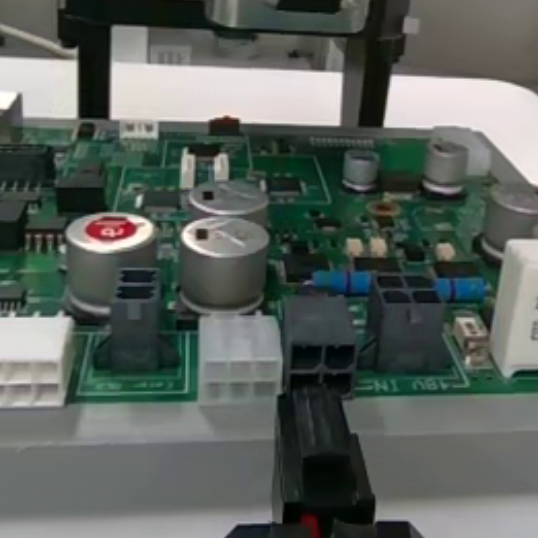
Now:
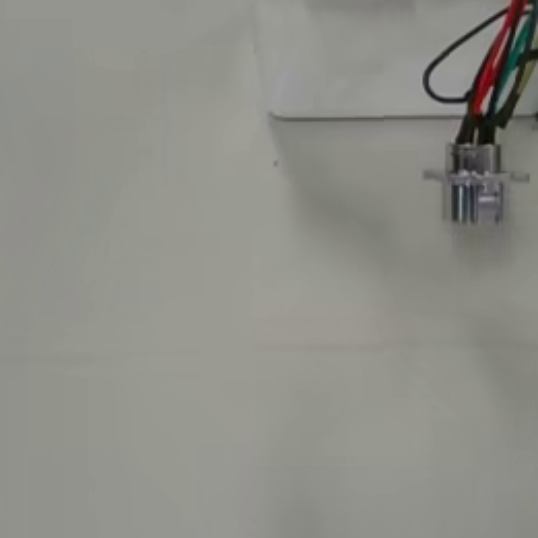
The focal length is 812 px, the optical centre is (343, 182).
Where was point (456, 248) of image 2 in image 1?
out of view
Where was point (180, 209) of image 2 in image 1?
out of view
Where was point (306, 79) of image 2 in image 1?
out of view
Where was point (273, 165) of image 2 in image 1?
out of view
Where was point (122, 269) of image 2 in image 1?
out of view
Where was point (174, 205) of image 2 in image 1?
out of view
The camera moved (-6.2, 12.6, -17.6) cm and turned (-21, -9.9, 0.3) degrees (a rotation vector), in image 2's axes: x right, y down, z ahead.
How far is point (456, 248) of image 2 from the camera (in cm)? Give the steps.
Match in image 1: out of view, so can't triangulate
Estimated depth ~ 35.7 cm
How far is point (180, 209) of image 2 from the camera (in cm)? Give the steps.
Match in image 1: out of view, so can't triangulate
Estimated depth ~ 37.4 cm
